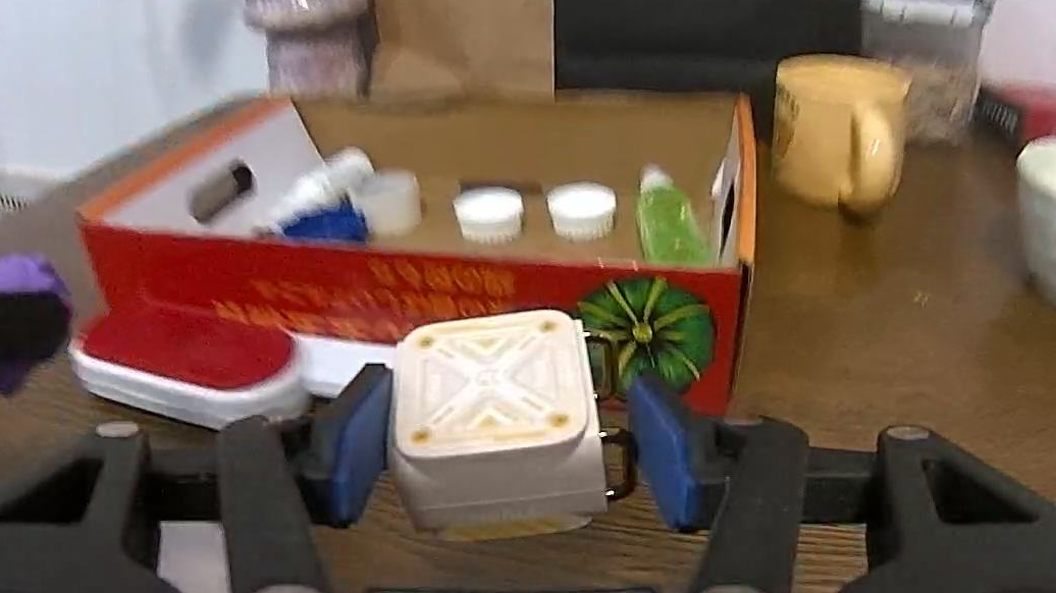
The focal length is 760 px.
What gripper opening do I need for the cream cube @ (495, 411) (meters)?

0.037 m

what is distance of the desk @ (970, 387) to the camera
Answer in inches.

The depth is 11.4 in.

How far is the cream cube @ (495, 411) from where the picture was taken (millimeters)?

Close to 134 mm.

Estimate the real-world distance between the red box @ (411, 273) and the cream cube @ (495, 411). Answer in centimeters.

My estimate is 17.3 cm.

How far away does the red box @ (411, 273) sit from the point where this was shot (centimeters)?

I'd say 30.2 cm.

